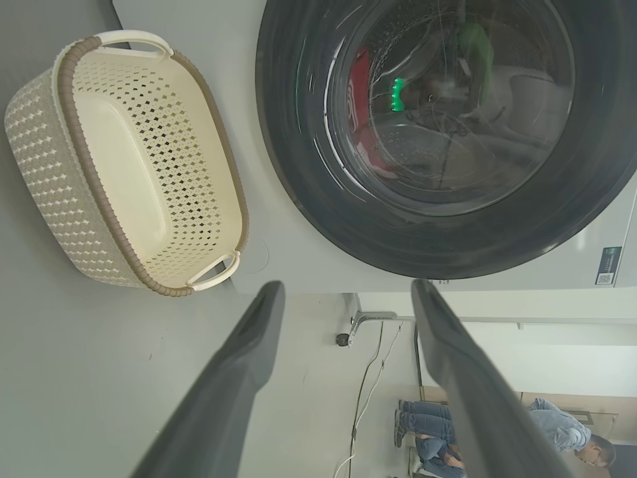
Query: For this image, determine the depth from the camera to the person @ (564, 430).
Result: 1641 millimeters
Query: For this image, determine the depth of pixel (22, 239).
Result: 396 millimeters
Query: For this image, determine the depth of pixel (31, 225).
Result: 407 millimeters
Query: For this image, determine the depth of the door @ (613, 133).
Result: 341 millimeters
